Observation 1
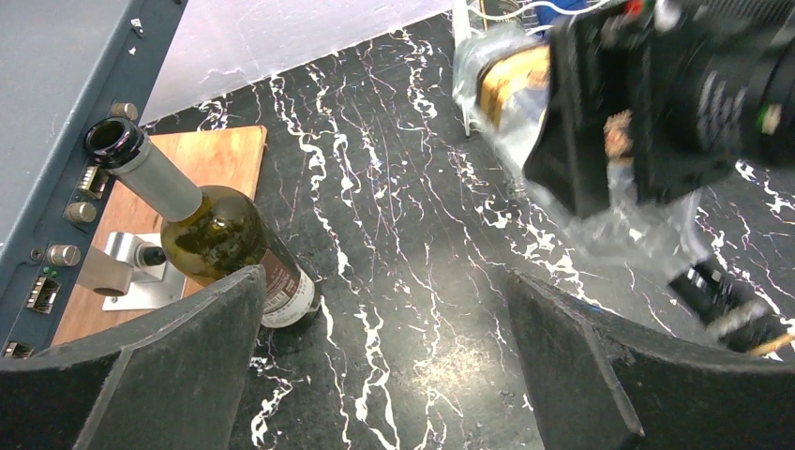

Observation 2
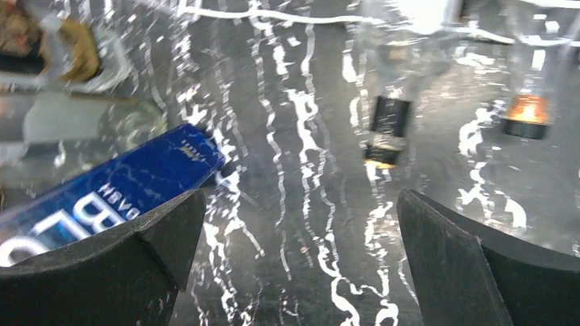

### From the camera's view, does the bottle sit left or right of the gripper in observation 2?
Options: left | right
right

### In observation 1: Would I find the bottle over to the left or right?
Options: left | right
left

